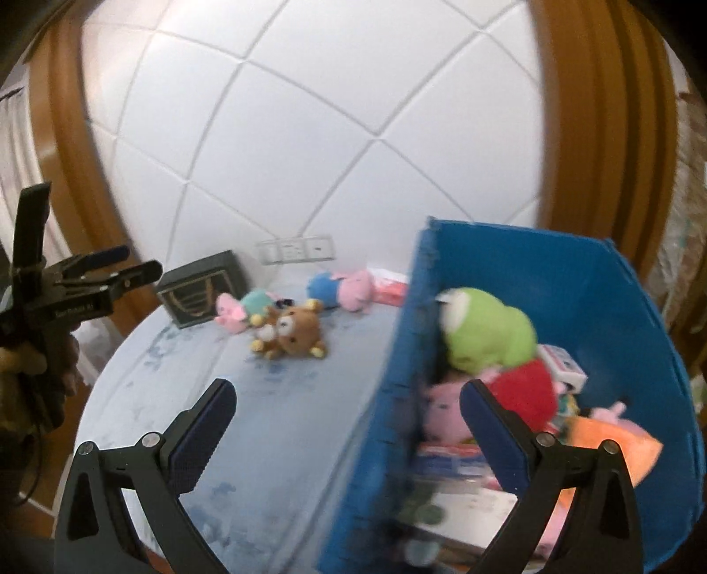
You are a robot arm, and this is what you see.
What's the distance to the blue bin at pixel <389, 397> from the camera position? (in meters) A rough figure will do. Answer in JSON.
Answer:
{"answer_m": 0.23}
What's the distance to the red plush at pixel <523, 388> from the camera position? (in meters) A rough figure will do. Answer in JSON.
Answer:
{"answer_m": 0.28}
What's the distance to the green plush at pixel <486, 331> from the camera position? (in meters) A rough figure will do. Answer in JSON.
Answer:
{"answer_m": 0.37}
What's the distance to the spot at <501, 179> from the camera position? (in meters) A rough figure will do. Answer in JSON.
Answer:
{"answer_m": 0.59}
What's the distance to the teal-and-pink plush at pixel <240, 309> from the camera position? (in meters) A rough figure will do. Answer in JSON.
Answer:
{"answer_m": 0.74}
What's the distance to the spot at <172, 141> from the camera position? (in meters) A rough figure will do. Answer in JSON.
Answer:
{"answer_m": 0.63}
